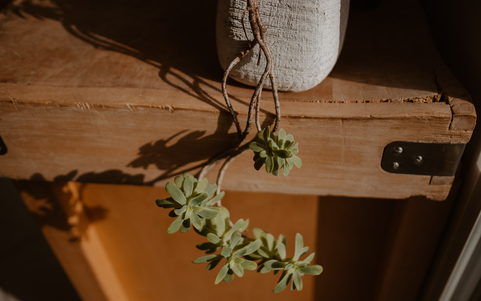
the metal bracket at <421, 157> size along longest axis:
2.8 inches
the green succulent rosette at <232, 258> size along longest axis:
2.0 inches
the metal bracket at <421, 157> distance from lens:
14.5 inches
